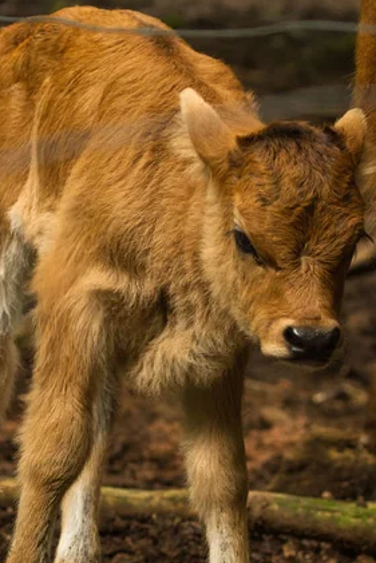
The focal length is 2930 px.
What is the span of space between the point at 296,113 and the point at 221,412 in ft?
44.4

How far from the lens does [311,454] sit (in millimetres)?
17328

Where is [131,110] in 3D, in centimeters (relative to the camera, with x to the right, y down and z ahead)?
(-24, -72, 1228)

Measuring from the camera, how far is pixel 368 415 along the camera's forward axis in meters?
19.1

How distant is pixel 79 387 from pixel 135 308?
383mm

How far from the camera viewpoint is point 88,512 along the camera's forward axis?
13.4 meters

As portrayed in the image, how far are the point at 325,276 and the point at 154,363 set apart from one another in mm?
1558

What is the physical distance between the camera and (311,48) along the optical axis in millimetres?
33558

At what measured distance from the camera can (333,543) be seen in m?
15.1

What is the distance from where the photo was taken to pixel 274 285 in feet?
33.7

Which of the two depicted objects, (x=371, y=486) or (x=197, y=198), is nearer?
(x=197, y=198)

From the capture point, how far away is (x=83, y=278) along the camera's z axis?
11.6 metres

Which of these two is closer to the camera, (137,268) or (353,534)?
(137,268)

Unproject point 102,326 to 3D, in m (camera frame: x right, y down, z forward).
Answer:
(-0.34, 0.18, 11.54)

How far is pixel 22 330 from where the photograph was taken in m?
13.9

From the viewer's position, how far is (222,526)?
12.1 meters

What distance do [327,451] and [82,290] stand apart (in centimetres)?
603

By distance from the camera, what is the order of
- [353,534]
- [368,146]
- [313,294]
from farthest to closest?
[353,534], [368,146], [313,294]

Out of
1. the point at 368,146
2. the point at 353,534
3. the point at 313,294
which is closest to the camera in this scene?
the point at 313,294

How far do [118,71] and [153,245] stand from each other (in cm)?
150

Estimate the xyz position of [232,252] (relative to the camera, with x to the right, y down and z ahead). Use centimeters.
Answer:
(16, -11, 1086)

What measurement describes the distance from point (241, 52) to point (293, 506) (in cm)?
1897

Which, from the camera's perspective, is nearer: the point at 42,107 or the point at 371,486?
the point at 42,107
